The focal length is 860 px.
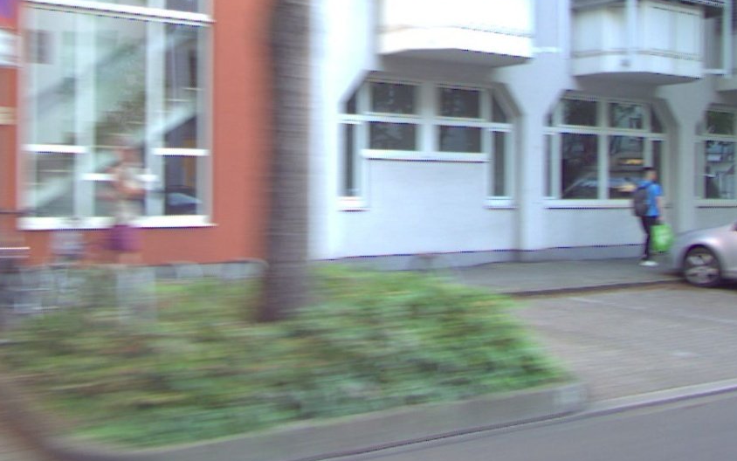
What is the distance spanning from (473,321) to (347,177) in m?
7.84

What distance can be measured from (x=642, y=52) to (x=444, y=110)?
151 inches

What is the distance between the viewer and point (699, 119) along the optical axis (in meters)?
23.4

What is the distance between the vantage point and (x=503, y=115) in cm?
1621

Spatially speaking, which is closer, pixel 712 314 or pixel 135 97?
pixel 712 314

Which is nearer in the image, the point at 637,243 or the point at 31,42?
the point at 31,42

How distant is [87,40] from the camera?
1269cm

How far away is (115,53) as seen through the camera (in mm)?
12993

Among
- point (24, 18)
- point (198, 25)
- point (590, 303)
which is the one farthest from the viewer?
point (198, 25)

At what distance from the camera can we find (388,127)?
15434mm

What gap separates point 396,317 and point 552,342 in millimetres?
2927

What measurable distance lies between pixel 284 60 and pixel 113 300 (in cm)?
193

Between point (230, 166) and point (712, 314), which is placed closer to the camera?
point (712, 314)

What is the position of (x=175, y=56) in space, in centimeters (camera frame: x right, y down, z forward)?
(-352, -305, 1525)

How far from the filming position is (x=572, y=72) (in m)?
16.8

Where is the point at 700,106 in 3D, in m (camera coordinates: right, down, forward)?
(8.15, -3.03, 23.13)

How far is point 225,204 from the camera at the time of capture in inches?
487

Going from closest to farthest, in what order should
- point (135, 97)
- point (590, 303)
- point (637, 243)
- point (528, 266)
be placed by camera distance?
point (590, 303)
point (135, 97)
point (528, 266)
point (637, 243)

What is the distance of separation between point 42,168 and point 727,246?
33.3 ft

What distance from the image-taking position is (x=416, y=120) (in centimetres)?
1481

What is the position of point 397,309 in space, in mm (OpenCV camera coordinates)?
(176, 527, 6217)

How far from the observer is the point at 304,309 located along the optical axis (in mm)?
5654

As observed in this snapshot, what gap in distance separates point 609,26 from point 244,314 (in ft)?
39.6
